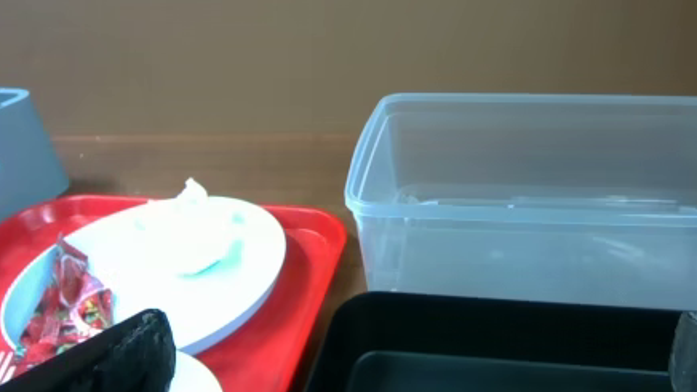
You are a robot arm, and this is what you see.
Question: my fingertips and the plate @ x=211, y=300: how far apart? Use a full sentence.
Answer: Right now, the plate @ x=211, y=300 is 31.1 centimeters from the gripper tips.

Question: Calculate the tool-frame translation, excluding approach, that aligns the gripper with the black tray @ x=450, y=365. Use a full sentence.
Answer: To center the black tray @ x=450, y=365 on the tool axis, the gripper moves 1.6 centimeters right and 18.0 centimeters down.

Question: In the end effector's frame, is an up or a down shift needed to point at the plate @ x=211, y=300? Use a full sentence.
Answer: In the gripper's own frame, pointing straight at the plate @ x=211, y=300 requires the gripper to move down.

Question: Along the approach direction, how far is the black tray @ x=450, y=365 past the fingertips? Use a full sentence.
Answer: The remaining forward travel before the fingers are even with the black tray @ x=450, y=365 is 15.9 centimeters.

